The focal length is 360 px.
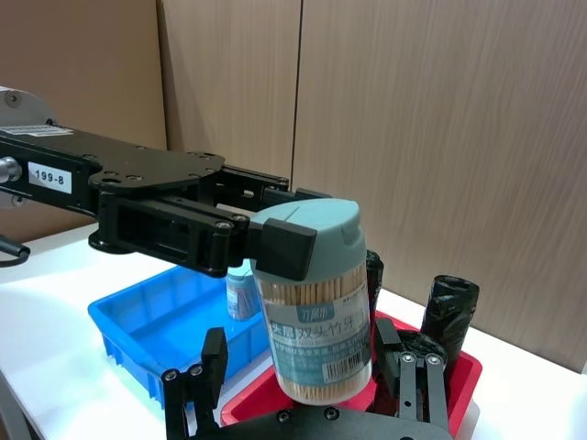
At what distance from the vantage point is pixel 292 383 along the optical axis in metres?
0.157

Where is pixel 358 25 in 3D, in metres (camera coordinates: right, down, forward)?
(0.099, -0.293, 0.537)

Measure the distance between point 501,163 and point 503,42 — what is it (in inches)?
5.78

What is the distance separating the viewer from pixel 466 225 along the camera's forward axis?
523mm

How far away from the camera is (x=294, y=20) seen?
59.5 cm

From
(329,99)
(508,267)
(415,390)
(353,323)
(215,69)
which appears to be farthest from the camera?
(215,69)

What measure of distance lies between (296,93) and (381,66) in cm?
16.1

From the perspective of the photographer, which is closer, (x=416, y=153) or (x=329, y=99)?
(x=416, y=153)

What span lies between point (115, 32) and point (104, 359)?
635 millimetres

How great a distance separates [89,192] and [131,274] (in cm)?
53.6

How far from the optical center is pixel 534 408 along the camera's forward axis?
427mm

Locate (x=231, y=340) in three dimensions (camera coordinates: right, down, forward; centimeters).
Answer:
(-6.8, 13.7, 41.1)

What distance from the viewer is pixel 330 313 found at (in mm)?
141

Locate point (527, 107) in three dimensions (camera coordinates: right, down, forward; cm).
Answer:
(28.7, -13.8, 43.5)

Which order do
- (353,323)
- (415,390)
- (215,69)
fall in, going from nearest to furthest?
1. (415,390)
2. (353,323)
3. (215,69)

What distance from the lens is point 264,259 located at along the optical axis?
129mm

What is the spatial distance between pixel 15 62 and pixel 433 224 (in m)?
0.751

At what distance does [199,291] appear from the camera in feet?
1.877

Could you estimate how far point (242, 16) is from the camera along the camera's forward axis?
656 mm

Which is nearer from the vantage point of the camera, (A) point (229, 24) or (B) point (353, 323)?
(B) point (353, 323)

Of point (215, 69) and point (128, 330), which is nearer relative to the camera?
point (128, 330)

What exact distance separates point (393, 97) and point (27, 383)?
60.4 centimetres

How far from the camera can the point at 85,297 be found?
1.848ft
